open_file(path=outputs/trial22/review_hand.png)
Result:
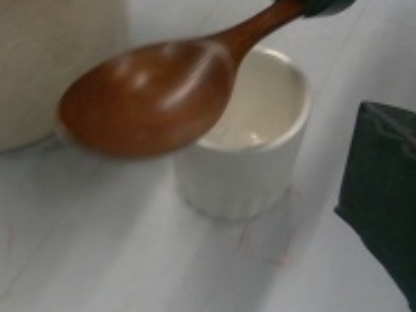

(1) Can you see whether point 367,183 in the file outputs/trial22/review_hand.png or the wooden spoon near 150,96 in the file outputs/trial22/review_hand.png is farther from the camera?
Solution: wooden spoon near 150,96 in the file outputs/trial22/review_hand.png
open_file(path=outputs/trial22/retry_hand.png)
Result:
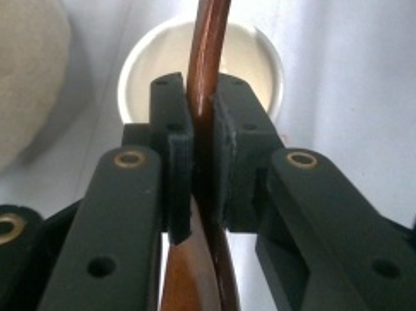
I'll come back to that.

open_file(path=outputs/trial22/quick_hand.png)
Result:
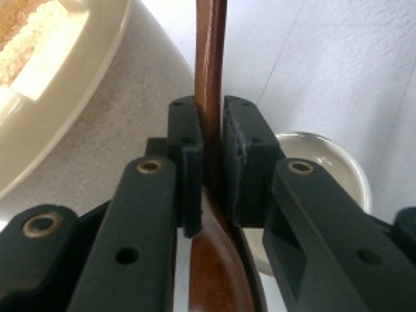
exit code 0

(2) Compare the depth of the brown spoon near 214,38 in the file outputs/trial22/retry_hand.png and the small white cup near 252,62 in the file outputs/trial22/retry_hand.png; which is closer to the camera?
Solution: brown spoon
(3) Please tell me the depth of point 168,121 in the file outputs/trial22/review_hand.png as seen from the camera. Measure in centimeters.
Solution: 15.8
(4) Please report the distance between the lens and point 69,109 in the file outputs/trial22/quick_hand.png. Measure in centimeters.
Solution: 11.9
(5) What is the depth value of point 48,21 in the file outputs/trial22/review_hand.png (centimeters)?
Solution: 21.0
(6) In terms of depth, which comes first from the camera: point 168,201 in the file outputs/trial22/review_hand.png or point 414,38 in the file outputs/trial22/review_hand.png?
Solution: point 168,201 in the file outputs/trial22/review_hand.png
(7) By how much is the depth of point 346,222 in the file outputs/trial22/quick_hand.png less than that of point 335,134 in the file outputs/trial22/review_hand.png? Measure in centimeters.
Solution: 22.8
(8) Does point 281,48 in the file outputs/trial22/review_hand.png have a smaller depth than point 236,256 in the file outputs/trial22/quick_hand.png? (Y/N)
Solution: N
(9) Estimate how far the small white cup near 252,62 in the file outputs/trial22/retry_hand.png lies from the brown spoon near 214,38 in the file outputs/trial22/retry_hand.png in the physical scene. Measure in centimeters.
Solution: 5.5
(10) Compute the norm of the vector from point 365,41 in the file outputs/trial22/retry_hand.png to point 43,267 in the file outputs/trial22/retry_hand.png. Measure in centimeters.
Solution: 20.3
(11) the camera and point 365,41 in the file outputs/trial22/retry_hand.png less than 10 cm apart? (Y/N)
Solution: N
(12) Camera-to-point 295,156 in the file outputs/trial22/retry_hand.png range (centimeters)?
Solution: 8.3
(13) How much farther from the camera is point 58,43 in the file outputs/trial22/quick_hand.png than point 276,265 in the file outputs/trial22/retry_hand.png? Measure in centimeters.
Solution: 3.5
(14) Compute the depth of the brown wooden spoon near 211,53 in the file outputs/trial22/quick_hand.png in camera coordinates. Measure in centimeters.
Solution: 9.5
